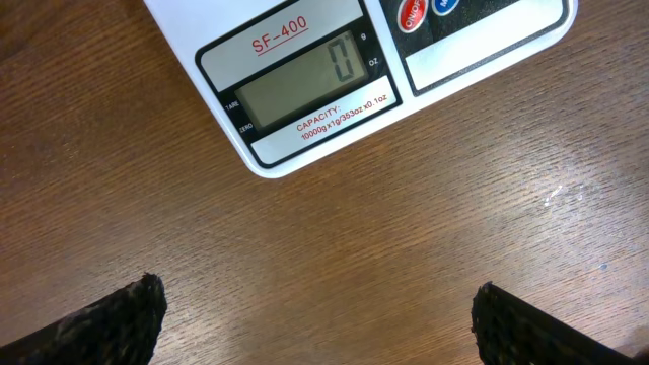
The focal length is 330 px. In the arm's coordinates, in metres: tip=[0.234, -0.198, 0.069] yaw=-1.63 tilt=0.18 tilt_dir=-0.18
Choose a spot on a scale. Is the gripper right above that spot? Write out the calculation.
Scale: at (311, 70)
Going straight down, the gripper lands at: (320, 204)
Gap right in the picture ≈ -0.004 m
Gap up in the picture ≈ 0.066 m
Picture right, in the arm's axes = (cos(yaw), sin(yaw)) = (cos(-1.63), sin(-1.63)) = (-0.059, -0.998)
Picture up, in the arm's axes = (-sin(yaw), cos(yaw)) = (0.998, -0.059)
Move = gap right × picture right + gap up × picture up = -0.004 × (-0.059, -0.998) + 0.066 × (0.998, -0.059) = (0.066, 0.000) m
Goal = tip + move = (0.234, -0.198) + (0.066, 0.000) = (0.300, -0.198) m
Distance to move = √(0.066² + 0.000²) = 0.066 m
Lined up (within 0.02 m)? 0.066 ≥ 0.02, so no
